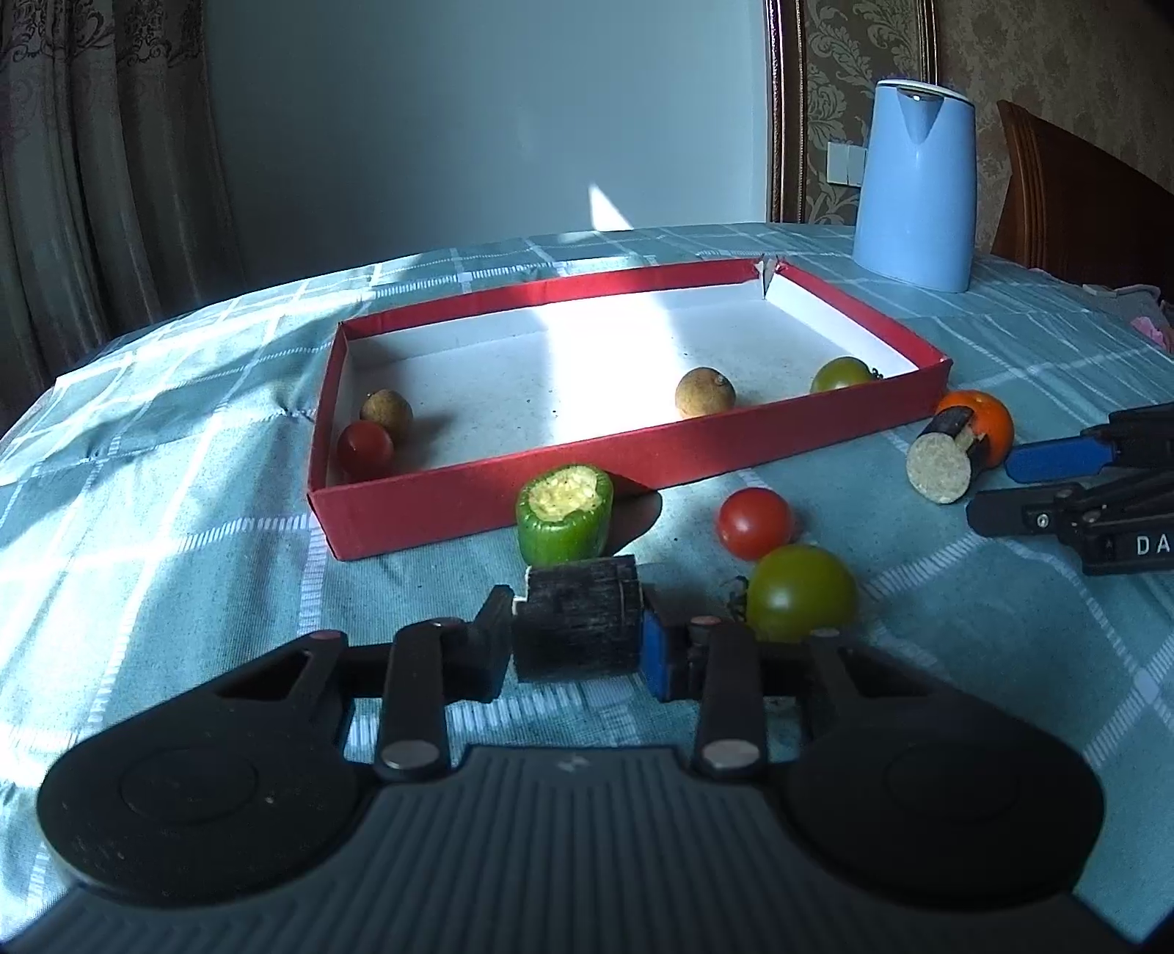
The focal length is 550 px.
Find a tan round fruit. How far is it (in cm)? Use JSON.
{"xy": [703, 392], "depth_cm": 25.4}
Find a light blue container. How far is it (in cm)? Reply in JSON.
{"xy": [919, 190], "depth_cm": 44.1}
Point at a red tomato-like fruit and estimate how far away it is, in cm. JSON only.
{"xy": [756, 521], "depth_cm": 17.9}
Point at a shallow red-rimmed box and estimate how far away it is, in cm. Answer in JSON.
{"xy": [519, 382], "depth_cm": 30.1}
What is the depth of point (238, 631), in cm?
16.3
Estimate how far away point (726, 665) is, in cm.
8.3
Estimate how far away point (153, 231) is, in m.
0.832
